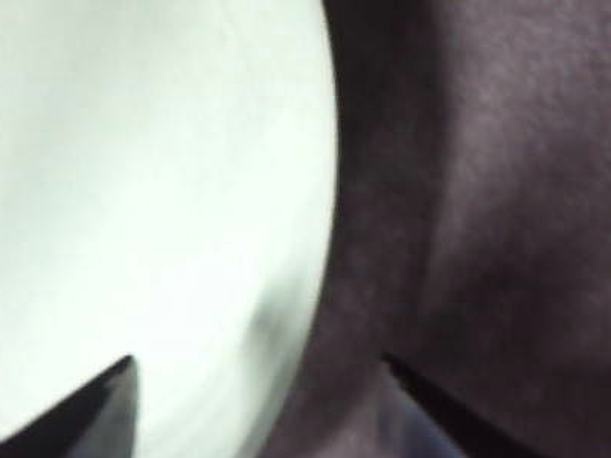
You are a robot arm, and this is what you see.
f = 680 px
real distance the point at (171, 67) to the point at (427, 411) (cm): 10.2
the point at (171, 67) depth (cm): 16.5
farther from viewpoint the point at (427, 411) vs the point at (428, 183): point at (428, 183)
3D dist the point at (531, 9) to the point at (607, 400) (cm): 7.1
